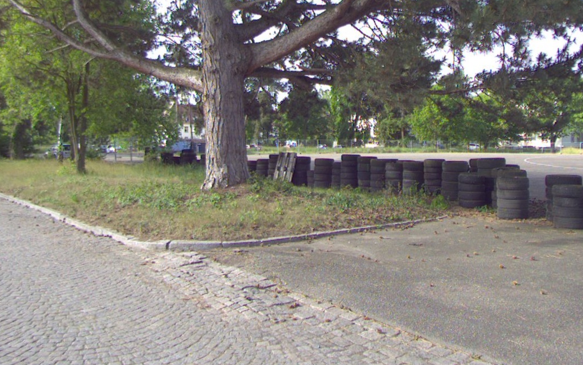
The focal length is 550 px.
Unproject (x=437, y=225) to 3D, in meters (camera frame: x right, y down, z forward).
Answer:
(2.60, 0.72, 9.88)

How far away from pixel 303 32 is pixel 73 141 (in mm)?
13338

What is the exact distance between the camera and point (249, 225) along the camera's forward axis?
896cm

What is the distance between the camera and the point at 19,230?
9.76 meters

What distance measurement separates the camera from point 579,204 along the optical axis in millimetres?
10028

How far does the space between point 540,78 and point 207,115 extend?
25.2 feet

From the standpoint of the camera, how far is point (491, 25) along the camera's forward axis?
666 centimetres

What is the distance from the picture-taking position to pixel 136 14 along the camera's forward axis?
2166 cm

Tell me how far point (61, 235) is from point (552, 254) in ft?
24.6

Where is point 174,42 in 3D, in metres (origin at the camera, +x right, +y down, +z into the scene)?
(-4.05, -4.65, 18.79)

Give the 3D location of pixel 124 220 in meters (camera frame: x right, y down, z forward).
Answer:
(-2.95, 0.63, 9.79)

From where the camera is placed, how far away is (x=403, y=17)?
8.28 m

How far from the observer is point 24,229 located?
10.1 meters

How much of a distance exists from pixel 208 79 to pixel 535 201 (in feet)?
26.7

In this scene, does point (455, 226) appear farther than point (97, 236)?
Yes

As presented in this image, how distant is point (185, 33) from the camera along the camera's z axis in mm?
17874

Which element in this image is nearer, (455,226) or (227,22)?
(455,226)

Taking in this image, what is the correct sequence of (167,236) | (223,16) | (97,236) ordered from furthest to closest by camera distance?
(223,16) > (97,236) > (167,236)

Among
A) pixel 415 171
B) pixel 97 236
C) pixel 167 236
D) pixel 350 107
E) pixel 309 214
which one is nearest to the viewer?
pixel 167 236

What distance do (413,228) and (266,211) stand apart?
101 inches

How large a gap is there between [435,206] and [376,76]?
4105 mm

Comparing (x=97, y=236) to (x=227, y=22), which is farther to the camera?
(x=227, y=22)

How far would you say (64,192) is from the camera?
1342cm
